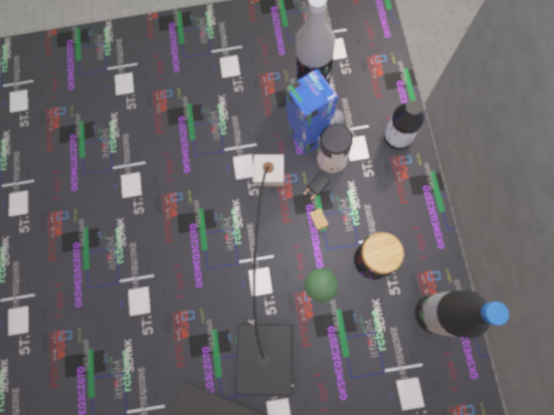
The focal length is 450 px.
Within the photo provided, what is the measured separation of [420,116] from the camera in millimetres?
875

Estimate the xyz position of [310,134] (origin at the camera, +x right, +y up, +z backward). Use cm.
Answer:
(6.7, 14.8, -89.5)

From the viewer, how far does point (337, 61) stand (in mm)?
1045

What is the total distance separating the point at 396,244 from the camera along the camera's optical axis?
0.818 m

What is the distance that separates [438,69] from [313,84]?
53.33 inches

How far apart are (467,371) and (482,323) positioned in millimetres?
285

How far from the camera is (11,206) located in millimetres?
1002

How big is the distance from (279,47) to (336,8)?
0.175m

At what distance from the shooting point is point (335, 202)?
3.168 feet

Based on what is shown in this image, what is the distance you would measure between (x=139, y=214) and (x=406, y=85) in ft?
2.199

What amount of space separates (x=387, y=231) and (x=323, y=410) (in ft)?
1.234

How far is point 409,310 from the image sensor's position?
90.6cm

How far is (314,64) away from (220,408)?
690mm

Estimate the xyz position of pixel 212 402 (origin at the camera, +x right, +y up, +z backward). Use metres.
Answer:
(-0.124, -0.375, -0.874)

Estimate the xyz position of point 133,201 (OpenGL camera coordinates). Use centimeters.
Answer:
(-31.8, 1.4, -99.0)

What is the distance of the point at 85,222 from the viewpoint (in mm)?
985

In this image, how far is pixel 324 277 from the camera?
2.842 ft

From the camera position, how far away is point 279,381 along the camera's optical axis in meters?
0.862
